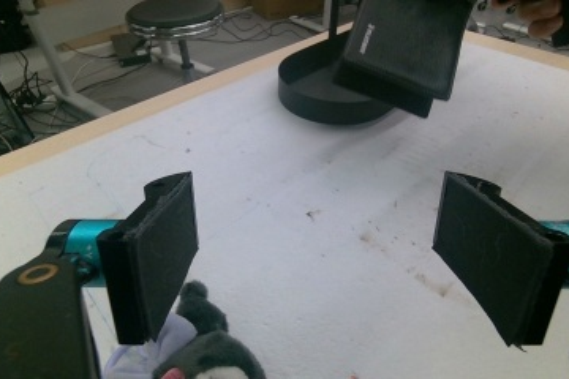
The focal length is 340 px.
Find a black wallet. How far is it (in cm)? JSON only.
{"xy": [399, 62], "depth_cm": 25.4}
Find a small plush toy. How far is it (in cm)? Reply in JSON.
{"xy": [215, 357], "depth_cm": 15.7}
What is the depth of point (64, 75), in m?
1.51
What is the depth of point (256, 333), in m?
0.22
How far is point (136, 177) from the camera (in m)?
0.33
